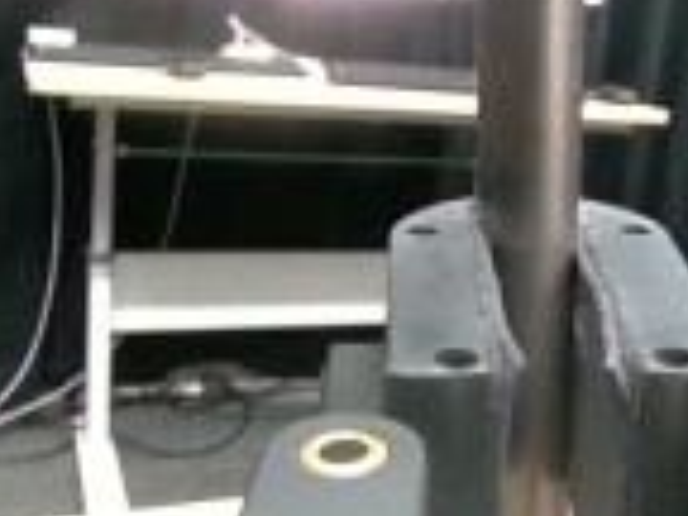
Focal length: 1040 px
Input: Please report the distance between the lens and point 308,121. Answer in a sentence.
Output: Point 308,121 is at a depth of 2.05 m.
Input: Find the distance between point 236,7 and point 308,121. Answer in a sentence.
Output: Point 236,7 and point 308,121 are 0.27 m apart.
Input: Quick one: depth of point 489,274? Answer in a sentence.
Output: From the lens, point 489,274 is about 0.09 m away.
Input: How do point 671,174 and point 236,7 compare, which is closer to the camera? Answer in a sentence.
Output: When point 671,174 and point 236,7 are compared by distance to the camera, the closer is point 236,7.
